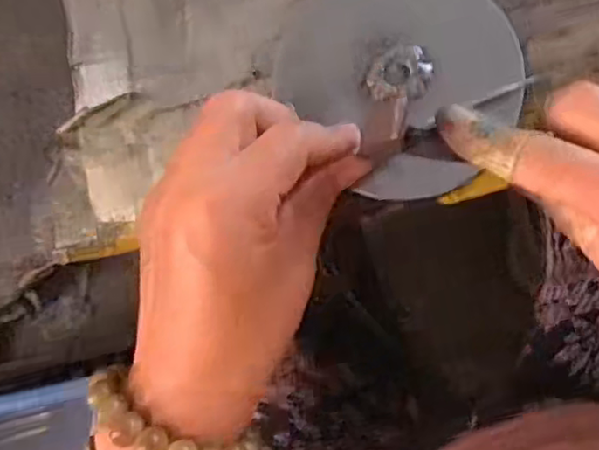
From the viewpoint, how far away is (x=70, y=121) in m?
0.340

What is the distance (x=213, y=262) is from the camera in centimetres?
24.7

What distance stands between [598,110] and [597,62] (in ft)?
0.340

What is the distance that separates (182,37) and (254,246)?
5.88 inches

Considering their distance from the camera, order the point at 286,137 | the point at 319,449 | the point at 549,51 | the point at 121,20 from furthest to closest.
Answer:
1. the point at 319,449
2. the point at 121,20
3. the point at 549,51
4. the point at 286,137

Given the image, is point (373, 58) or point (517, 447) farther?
point (517, 447)

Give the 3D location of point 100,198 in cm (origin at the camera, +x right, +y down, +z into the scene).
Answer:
(-9.8, -1.6, 33.5)

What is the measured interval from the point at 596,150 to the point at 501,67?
10.1 centimetres

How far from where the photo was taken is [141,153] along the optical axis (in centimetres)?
33.5

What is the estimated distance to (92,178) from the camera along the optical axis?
0.337 meters

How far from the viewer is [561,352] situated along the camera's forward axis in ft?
1.498

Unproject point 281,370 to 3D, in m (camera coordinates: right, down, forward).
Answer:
(-0.009, 0.092, 0.429)

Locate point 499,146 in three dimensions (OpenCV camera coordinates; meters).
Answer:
(0.076, -0.030, 0.225)

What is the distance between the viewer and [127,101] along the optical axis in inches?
13.34

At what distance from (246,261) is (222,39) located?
0.143 meters

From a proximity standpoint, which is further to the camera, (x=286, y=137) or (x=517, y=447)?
(x=517, y=447)

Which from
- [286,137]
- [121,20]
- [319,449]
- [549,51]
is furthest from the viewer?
[319,449]

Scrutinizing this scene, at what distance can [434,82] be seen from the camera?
30.3 cm

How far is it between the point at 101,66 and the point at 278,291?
0.171 meters

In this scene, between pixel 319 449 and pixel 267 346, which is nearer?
pixel 267 346

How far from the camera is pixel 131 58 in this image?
1.126ft

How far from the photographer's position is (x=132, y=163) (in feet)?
1.099

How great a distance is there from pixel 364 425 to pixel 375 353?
46mm
